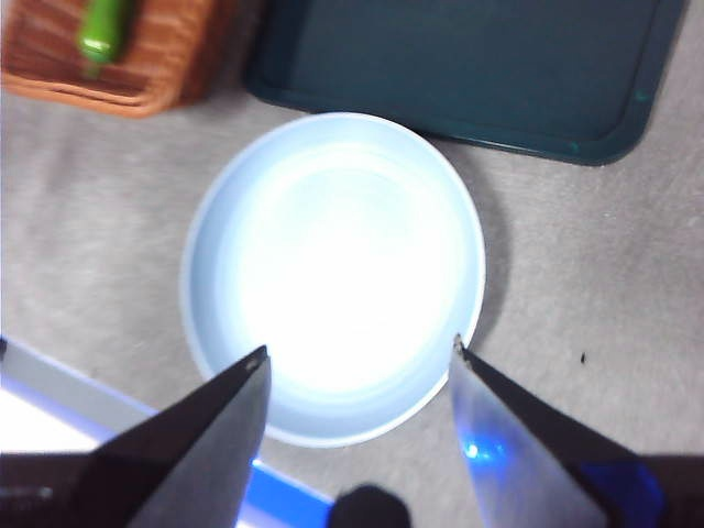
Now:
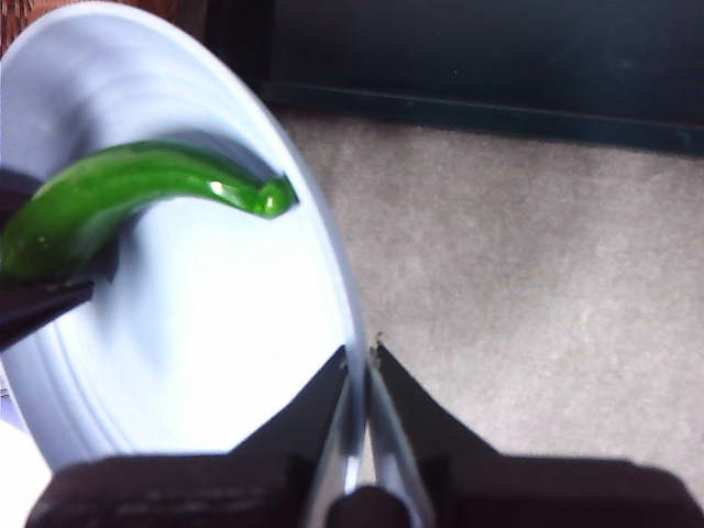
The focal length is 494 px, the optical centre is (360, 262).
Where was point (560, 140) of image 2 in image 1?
[495, 146]
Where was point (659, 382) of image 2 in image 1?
[552, 318]
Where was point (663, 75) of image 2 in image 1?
[564, 109]
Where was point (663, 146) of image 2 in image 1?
[561, 153]
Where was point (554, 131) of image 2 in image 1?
[492, 140]
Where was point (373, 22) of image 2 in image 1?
[373, 57]
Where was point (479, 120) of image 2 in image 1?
[441, 128]
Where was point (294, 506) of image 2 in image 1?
on the gripper
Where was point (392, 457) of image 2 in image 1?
on the gripper
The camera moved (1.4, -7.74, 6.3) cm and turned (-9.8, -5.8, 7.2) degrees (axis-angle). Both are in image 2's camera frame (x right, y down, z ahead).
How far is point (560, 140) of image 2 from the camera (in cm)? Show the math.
In image 1: (495, 146)
Lens distortion: small
With the camera's turn undone = (495, 146) rotated by (9.8, 5.8, -7.2) degrees = (538, 25)
Parallax in y = 25 - 140 = -115 px
Pixels from centre = 25 - 262 = -237 px
Depth = (focal length * move down - pixels from centre * move ahead) / parallax = (494 * (-7.74) - (-237) * 6.3) / (-115) = (-3823.56 - (-1493.1)) / (-115) = -2330.46 / (-115) = 20.3 cm
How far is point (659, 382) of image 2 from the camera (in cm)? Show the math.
In image 1: (552, 318)
Lens distortion: small
With the camera's turn undone = (552, 318) rotated by (9.8, 5.8, -7.2) degrees = (612, 205)
Parallax in y = 205 - 382 = -177 px
Pixels from centre = 205 - 262 = -57 px
Depth = (focal length * move down - pixels from centre * move ahead) / parallax = (494 * (-7.74) - (-57) * 6.3) / (-177) = (-3823.56 - (-359.1)) / (-177) = -3464.46 / (-177) = 19.6 cm
